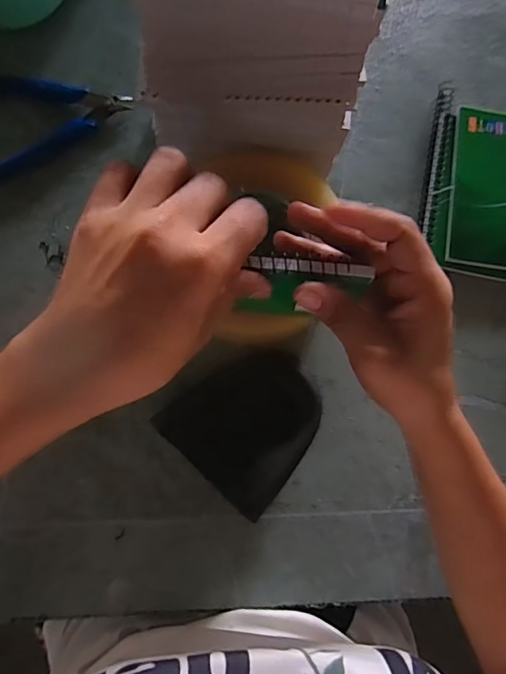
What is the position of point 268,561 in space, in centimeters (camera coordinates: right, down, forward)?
(1.1, 16.5, 34.8)

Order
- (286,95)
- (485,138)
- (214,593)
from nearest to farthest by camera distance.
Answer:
(286,95), (214,593), (485,138)

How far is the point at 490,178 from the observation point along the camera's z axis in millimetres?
385

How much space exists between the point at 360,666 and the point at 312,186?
29.3cm

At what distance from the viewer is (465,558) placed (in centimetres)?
29.0

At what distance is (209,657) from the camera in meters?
0.230

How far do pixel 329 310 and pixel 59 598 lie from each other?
0.945 ft

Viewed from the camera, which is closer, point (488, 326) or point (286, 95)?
point (286, 95)

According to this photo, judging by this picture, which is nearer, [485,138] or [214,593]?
[214,593]

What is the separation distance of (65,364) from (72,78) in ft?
1.063

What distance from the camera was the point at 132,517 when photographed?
353 millimetres

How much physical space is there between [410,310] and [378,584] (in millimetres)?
222

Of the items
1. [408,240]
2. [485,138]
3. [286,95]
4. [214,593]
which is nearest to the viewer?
[408,240]

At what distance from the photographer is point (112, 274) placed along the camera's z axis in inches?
7.56

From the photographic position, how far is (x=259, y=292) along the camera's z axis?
0.825ft

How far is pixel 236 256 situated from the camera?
20.1 cm

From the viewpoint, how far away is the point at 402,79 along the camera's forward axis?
1.367ft

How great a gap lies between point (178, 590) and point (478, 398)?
0.270 meters

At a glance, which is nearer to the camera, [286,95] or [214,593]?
[286,95]

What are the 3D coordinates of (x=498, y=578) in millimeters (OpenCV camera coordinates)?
(145, 144, 280)

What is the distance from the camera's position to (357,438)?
0.359m

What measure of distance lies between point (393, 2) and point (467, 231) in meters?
0.223

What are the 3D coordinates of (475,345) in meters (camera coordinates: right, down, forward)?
(0.176, 0.008, 0.379)
